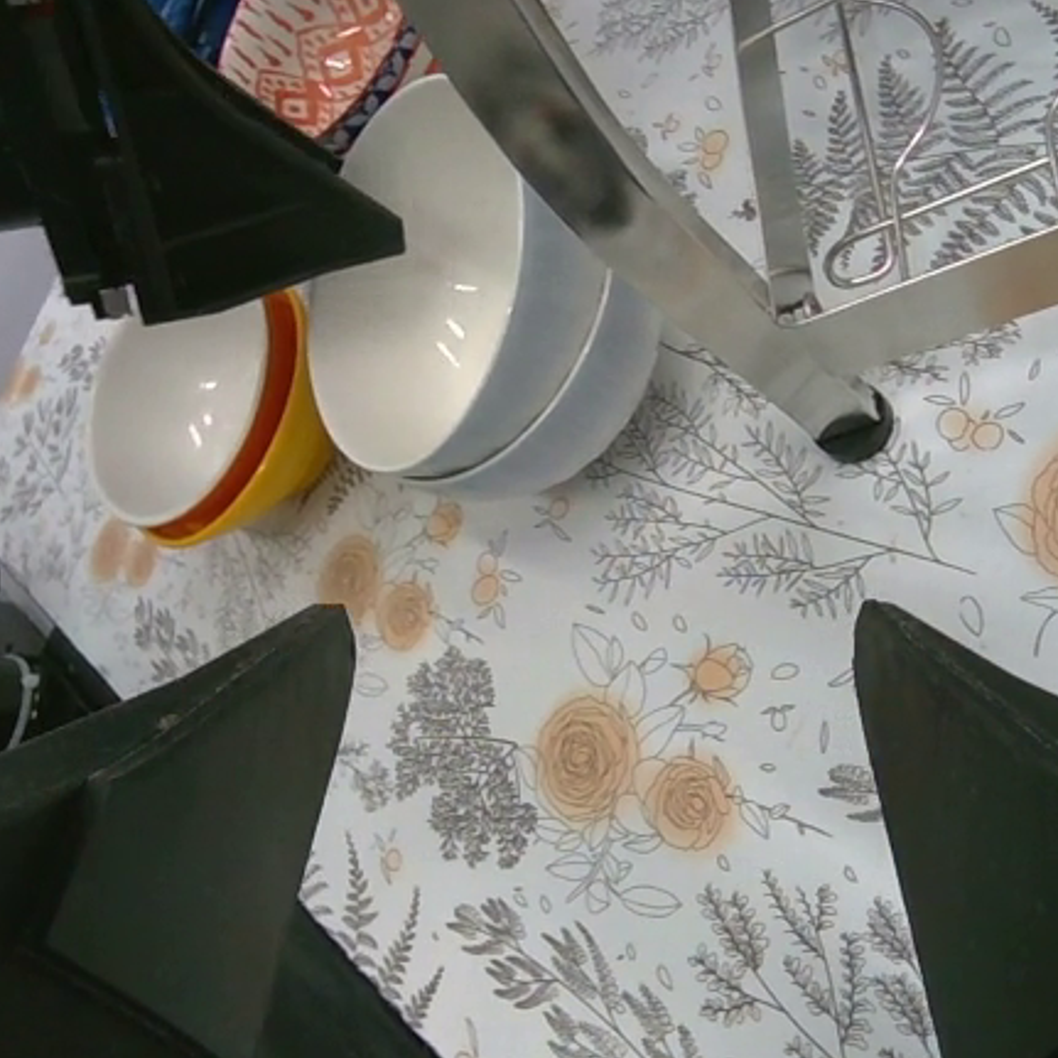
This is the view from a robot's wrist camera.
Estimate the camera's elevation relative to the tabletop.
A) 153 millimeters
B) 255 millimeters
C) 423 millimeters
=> B) 255 millimeters
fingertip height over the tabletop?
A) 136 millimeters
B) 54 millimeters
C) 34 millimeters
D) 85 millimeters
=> A) 136 millimeters
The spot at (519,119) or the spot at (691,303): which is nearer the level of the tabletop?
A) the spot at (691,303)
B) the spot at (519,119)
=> A) the spot at (691,303)
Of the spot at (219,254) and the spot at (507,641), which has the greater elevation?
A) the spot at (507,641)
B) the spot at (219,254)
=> B) the spot at (219,254)
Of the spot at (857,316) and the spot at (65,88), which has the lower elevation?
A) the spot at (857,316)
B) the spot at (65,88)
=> A) the spot at (857,316)
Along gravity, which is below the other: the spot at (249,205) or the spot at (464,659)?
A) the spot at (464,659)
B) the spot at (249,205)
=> A) the spot at (464,659)
